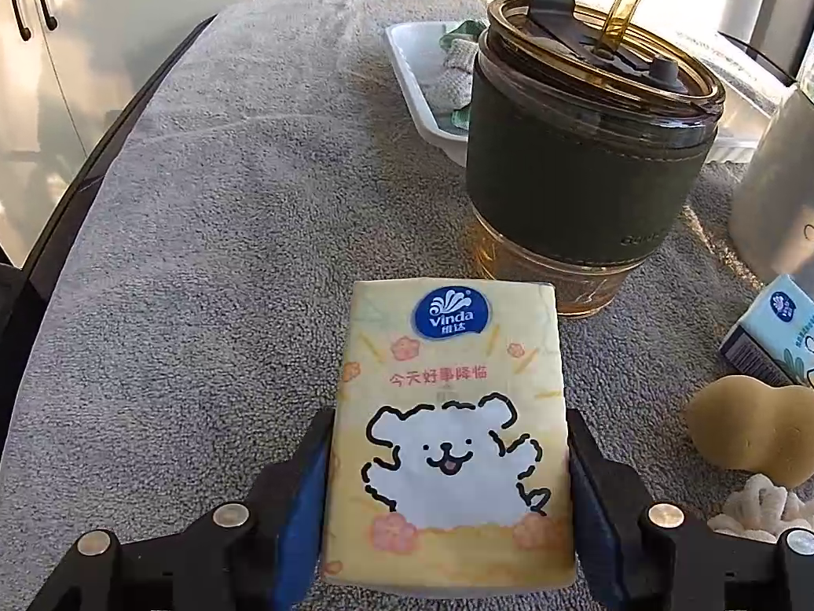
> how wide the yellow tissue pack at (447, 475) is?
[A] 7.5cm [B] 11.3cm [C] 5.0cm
[C] 5.0cm
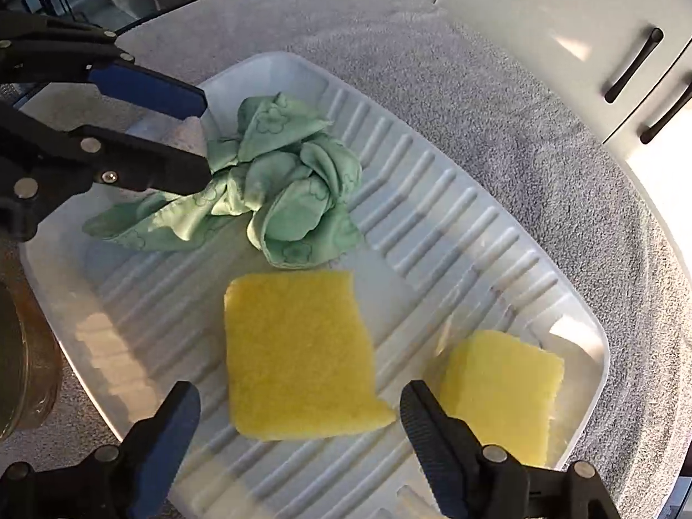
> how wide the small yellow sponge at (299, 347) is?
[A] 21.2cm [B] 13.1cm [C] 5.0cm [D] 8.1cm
[C] 5.0cm
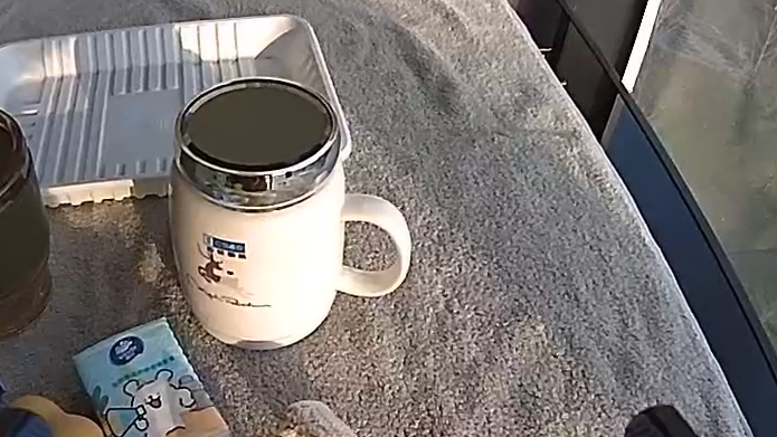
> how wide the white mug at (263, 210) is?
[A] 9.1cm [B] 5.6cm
[A] 9.1cm
